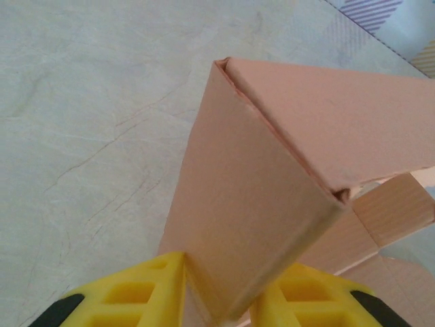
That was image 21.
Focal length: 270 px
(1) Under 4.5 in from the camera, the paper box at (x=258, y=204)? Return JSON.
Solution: {"result": true}
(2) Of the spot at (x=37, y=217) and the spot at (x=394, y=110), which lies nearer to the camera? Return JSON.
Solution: {"result": "spot at (x=394, y=110)"}
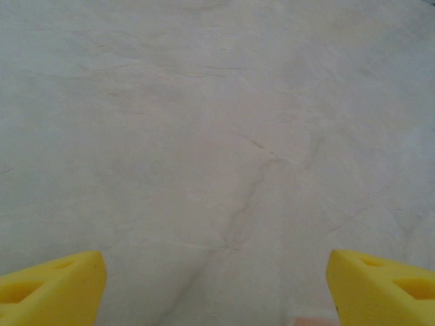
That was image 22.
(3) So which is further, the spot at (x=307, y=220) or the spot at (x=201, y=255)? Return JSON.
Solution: {"result": "spot at (x=307, y=220)"}
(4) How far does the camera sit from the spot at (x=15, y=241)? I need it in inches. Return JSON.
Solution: {"result_in": 3.9}
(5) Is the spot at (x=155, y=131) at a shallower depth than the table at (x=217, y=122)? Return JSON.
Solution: {"result": true}
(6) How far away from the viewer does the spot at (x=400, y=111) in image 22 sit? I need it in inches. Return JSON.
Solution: {"result_in": 11.5}
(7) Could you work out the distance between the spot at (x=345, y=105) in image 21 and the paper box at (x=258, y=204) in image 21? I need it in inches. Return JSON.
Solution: {"result_in": 1.2}
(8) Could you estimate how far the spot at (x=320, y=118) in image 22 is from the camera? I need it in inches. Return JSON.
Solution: {"result_in": 8.6}
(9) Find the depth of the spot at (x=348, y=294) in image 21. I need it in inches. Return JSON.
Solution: {"result_in": 2.4}
